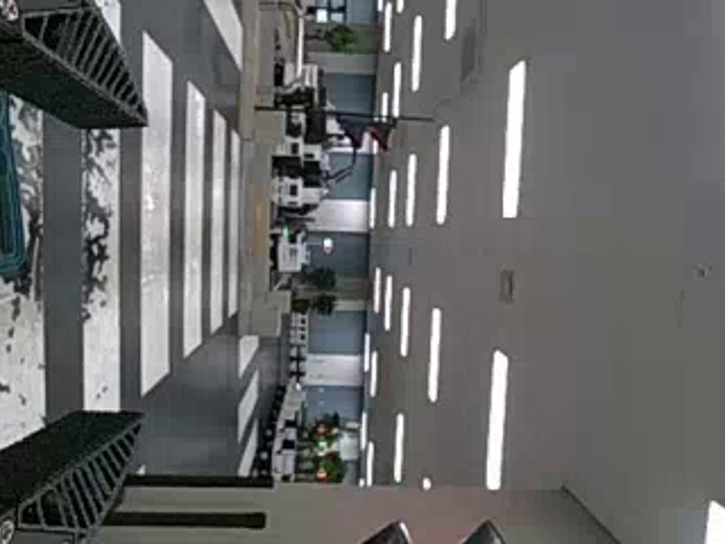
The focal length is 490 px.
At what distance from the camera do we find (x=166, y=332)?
346.4cm

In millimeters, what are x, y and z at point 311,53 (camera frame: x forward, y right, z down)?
(13455, -1427, -6058)

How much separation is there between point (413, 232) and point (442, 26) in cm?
317.9

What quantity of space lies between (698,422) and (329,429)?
933.0cm

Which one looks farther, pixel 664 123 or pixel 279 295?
pixel 279 295

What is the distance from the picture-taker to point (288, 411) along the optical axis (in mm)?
10718

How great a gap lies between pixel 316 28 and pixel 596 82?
12063 mm

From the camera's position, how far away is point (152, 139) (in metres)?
3.06

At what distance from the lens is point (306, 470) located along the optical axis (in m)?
10.02

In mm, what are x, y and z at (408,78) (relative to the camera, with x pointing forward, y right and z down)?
(8963, 828, -3527)

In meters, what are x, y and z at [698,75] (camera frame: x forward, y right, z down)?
(2.170, 1.430, -0.838)

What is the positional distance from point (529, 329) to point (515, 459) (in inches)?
40.66

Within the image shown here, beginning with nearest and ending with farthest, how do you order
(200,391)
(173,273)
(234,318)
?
1. (173,273)
2. (200,391)
3. (234,318)

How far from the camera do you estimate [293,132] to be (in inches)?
349.05

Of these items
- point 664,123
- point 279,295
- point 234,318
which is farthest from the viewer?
point 279,295

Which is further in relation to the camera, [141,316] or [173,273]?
[173,273]

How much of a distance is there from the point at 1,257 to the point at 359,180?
45.285 feet

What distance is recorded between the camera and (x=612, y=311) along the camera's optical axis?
2.73 meters

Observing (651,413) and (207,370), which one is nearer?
(651,413)

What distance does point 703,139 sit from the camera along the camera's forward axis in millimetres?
2128

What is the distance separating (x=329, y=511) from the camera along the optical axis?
8.911 feet

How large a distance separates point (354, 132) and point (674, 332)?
4.89 meters

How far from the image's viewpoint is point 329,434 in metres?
10.66
